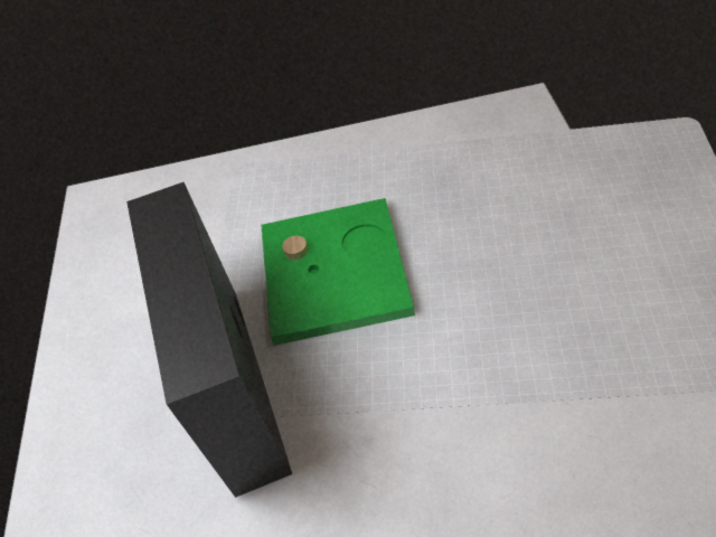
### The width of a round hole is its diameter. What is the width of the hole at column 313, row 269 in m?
0.010 m

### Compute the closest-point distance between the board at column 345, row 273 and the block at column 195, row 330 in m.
0.016 m

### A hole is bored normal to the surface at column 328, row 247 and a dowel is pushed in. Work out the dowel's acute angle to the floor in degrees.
90 deg

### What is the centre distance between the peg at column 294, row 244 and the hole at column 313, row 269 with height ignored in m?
0.027 m

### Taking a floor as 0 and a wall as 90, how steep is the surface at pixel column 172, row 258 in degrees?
0 deg

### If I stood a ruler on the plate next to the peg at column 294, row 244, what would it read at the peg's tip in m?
0.008 m

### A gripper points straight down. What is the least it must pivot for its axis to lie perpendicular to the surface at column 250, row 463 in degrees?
90 deg

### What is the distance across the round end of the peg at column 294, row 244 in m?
0.020 m

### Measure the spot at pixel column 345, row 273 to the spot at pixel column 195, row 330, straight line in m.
0.192 m

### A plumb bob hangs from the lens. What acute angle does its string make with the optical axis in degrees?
40 deg

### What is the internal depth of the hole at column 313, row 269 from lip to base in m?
0.006 m

